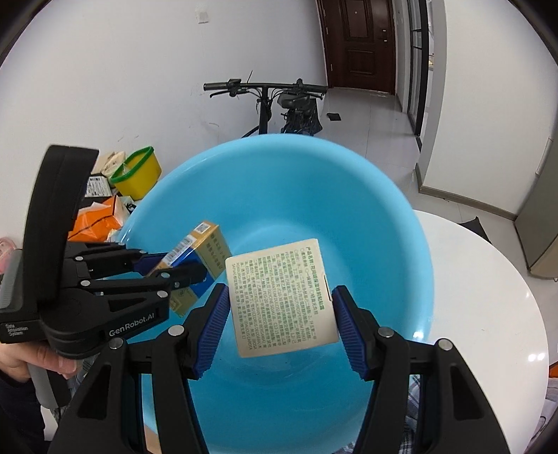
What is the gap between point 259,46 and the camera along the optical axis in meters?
1.25

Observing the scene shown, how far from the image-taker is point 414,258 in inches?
4.81

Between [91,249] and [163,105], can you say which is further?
[163,105]

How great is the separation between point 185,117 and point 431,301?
3.721ft

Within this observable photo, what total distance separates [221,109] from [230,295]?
129.4cm

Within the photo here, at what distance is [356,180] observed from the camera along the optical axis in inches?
6.88

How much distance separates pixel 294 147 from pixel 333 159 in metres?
0.05

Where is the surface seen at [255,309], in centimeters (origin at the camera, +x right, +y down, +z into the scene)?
(-1.2, 4.4, 11.1)

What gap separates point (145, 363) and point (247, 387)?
15.6 cm

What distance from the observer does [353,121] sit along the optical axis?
2.21 m

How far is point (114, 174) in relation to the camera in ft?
1.47

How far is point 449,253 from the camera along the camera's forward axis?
26.0cm

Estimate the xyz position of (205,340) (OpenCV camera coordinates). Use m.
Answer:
(-0.029, 0.045, 0.075)

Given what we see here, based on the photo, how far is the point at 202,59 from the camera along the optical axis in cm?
84.8

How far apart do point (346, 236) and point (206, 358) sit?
0.595 feet

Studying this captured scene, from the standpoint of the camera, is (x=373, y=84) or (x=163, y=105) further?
(x=373, y=84)

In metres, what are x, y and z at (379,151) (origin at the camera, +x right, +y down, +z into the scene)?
(0.914, -0.692, 1.748)

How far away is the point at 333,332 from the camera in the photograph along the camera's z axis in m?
0.10

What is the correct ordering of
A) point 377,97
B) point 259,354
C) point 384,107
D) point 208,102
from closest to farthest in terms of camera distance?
point 259,354, point 208,102, point 384,107, point 377,97

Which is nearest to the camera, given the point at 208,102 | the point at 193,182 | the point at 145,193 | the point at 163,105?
the point at 193,182

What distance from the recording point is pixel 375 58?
98.30 inches

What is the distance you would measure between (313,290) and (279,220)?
181mm

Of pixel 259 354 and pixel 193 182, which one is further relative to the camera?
pixel 193 182
